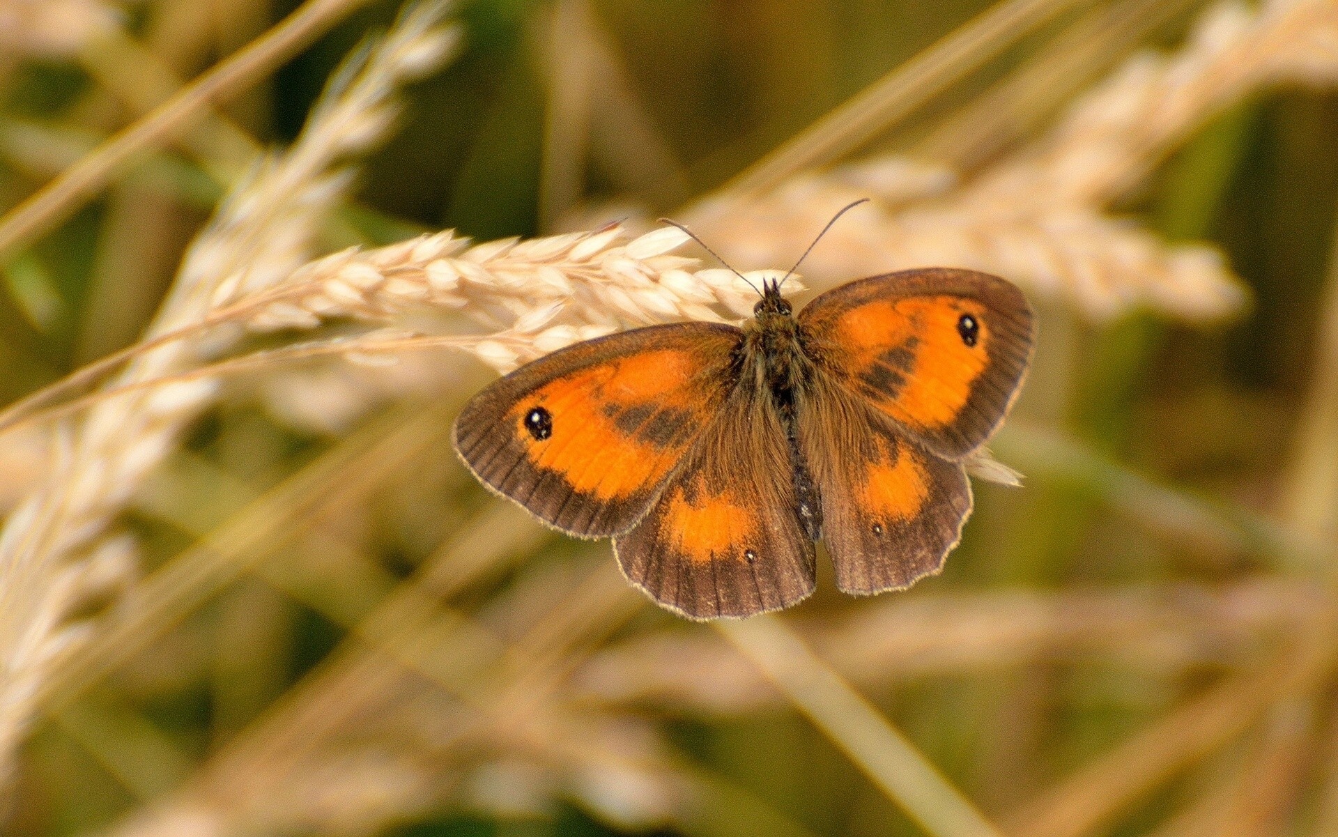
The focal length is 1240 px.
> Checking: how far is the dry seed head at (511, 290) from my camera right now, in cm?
7.0 cm, roughly.
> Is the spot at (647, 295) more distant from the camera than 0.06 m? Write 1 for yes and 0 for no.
1
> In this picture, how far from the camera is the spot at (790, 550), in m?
0.086 m from the camera.
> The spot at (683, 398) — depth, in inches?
That's 3.5 in.
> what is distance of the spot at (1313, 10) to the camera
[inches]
Looks like 3.5 in.
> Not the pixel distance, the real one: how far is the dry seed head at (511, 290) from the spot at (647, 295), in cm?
approx 0.8 cm
